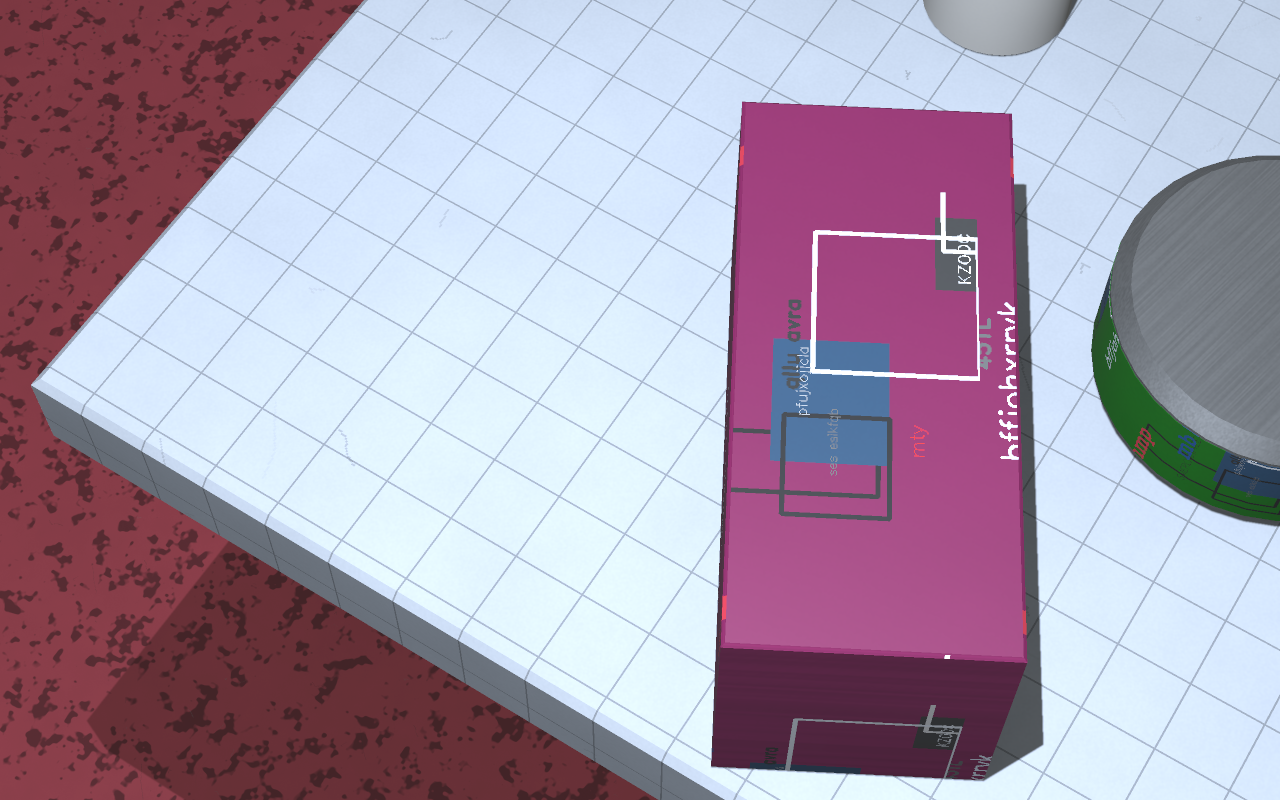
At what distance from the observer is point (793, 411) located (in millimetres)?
494

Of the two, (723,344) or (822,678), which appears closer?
(822,678)

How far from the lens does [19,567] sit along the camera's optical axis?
1.557 m

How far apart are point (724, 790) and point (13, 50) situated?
136.8 cm

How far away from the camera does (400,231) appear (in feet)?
1.958

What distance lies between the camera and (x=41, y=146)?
5.637 feet

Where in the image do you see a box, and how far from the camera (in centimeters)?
(871, 445), 49.0 centimeters

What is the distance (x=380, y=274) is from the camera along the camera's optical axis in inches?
23.26

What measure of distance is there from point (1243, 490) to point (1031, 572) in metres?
0.052

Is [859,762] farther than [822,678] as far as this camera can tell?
Yes

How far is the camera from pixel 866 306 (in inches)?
19.92

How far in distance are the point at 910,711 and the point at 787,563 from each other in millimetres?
44

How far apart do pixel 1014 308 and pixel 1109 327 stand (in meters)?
0.056

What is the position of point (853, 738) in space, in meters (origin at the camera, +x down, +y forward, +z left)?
(0.072, 0.508, -0.046)

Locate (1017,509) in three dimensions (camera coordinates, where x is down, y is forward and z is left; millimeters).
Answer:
(22, 483, -77)

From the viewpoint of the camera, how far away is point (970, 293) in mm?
508

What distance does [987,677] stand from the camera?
475 millimetres

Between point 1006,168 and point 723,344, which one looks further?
point 723,344
